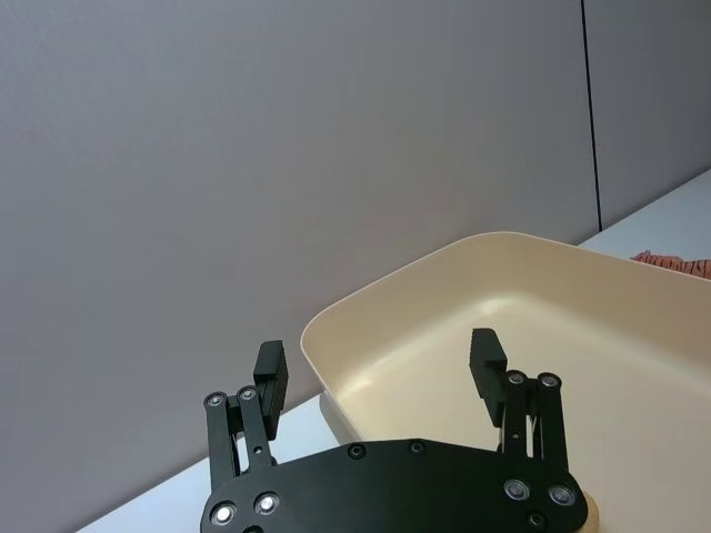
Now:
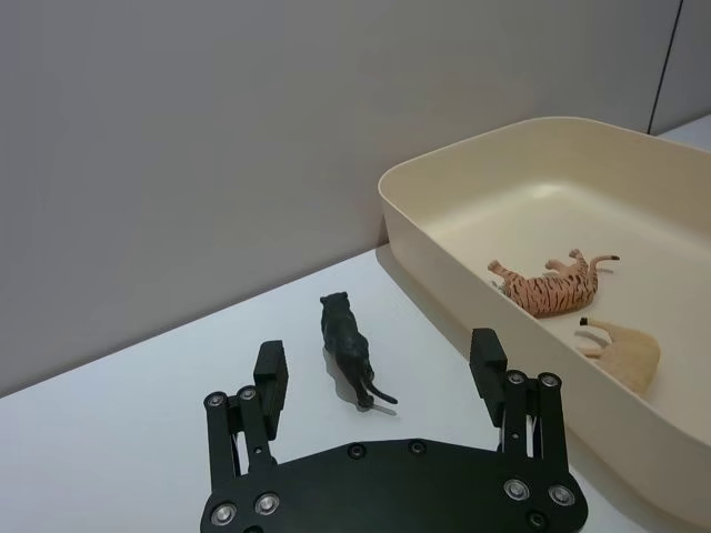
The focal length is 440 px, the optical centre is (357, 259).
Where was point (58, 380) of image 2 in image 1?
out of view
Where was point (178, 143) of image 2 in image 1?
[74, 334]
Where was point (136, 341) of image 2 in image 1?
out of view
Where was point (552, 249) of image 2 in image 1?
hidden
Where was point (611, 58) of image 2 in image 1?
[535, 165]
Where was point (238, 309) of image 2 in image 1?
[166, 490]
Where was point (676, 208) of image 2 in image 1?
[622, 318]
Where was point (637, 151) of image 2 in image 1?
[569, 261]
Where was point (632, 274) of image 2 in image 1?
[585, 404]
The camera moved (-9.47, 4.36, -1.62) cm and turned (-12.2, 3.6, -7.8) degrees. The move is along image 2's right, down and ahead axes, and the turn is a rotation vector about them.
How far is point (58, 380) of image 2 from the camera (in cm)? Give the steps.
In image 1: out of view, so can't triangulate
Depth by eye ≈ 34.8 cm
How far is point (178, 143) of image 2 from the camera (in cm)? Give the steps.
In image 1: (74, 334)
Lens distortion: small
With the camera's turn undone = (74, 334) rotated by (12.2, -3.6, 7.8) degrees = (33, 199)
Shift in x = 33 − 178 = -145 px
Pixels from centre = 33 − 357 = -324 px
Depth = (focal length × move right − pixels from centre × move ahead) / shift = (440 × (-9.47) − (-324) × (-1.62)) / (-145) = (-4166.8 − 524.88) / (-145) = -4691.68 / (-145) = 32.4 cm
